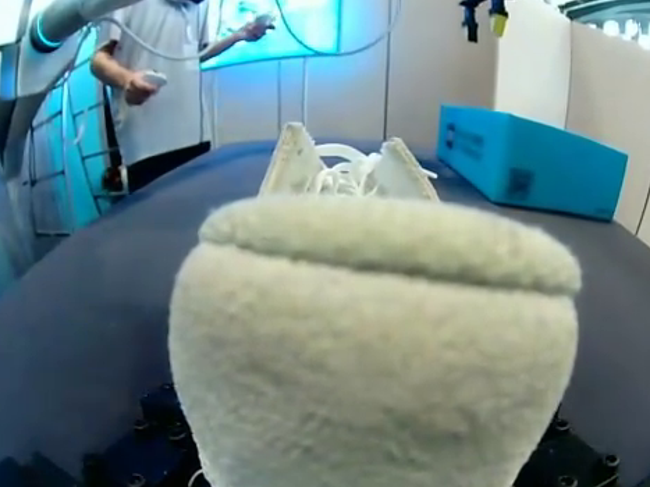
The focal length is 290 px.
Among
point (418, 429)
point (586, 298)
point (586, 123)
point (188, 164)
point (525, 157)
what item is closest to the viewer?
point (418, 429)

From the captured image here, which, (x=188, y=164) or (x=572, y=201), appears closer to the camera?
(x=572, y=201)

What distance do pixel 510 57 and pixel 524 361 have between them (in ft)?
6.294

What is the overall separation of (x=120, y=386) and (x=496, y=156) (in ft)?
1.647

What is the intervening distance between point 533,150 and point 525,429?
0.438 meters

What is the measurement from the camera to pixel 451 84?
4.860ft

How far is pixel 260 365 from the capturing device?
0.134 ft

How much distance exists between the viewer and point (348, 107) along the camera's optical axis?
1825 mm

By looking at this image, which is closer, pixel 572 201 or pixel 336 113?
pixel 572 201

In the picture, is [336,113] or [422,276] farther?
[336,113]

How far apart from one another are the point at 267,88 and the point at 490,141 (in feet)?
5.723

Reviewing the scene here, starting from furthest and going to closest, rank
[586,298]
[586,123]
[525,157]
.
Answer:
[586,123], [525,157], [586,298]

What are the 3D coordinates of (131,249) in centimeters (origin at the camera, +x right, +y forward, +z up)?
(-21.6, 27.6, -0.3)

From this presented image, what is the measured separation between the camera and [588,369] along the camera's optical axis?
0.119m

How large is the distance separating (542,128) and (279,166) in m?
0.415

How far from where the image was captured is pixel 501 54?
3.916ft

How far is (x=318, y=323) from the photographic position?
0.040m

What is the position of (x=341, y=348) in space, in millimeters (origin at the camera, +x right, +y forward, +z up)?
(2, 39, -14)

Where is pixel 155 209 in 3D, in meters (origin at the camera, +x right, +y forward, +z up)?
(-0.254, 0.384, 0.054)

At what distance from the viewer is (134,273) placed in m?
0.234

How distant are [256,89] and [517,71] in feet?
5.429

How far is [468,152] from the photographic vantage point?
48.5cm

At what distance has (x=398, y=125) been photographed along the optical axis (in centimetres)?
180.7
